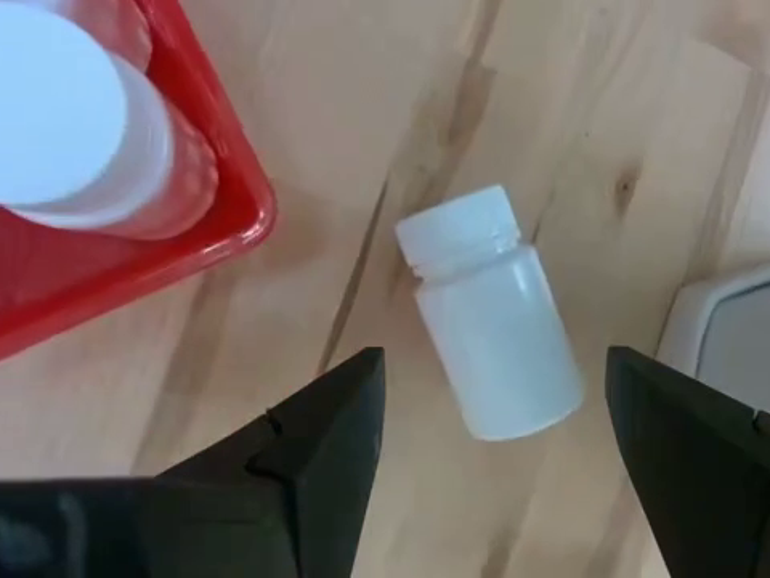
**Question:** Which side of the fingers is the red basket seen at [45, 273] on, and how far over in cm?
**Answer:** 13.3 cm to the left

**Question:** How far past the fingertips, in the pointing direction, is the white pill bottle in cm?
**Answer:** 3.7 cm

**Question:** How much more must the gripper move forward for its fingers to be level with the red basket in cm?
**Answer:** 4.8 cm

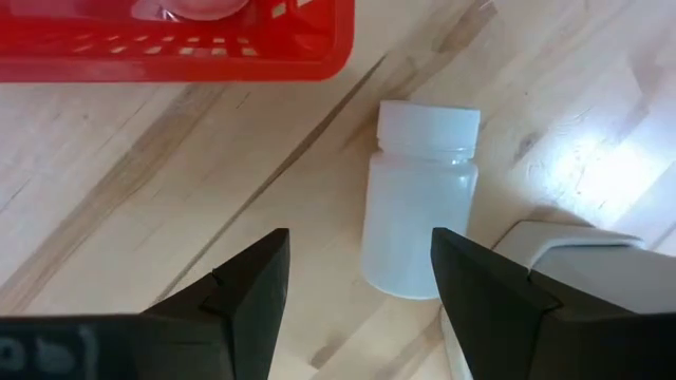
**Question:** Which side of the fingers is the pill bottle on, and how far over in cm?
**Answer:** 1.8 cm to the right

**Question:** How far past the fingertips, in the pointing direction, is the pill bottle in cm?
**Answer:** 1.4 cm

